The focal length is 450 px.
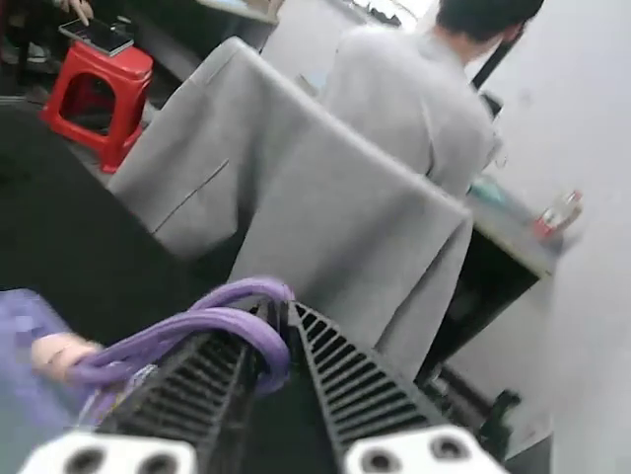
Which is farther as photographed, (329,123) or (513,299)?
(513,299)

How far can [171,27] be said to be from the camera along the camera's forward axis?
2126 millimetres

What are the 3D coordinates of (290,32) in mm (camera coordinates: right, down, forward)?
(-86, -904, 2017)

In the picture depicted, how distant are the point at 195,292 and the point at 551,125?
1600 mm

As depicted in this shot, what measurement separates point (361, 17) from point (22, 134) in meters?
1.55

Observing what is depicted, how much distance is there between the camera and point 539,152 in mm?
1715

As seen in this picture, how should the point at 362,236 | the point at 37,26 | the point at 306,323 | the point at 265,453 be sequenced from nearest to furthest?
the point at 306,323, the point at 265,453, the point at 362,236, the point at 37,26

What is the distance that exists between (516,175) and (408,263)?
53.45 inches

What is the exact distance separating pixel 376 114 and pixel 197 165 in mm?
336

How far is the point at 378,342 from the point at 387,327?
29 mm

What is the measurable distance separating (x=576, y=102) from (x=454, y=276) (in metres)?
1.35

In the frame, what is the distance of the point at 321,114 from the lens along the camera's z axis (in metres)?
0.61

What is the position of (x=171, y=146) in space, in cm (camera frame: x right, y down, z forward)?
(-22.0, -13.7, 71.0)

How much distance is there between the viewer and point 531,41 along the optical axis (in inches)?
65.72

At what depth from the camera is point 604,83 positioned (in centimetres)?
156.1

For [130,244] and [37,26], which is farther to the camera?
[37,26]

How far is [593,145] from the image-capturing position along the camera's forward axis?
63.32 inches

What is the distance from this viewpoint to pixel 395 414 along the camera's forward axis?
9.0 cm

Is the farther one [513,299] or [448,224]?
[513,299]

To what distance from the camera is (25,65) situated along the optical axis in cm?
170.7

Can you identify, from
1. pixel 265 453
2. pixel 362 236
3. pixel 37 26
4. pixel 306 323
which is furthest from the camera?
pixel 37 26

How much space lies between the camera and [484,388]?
177.3 centimetres

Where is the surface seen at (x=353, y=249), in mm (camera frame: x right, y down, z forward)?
(65, 24, 655)
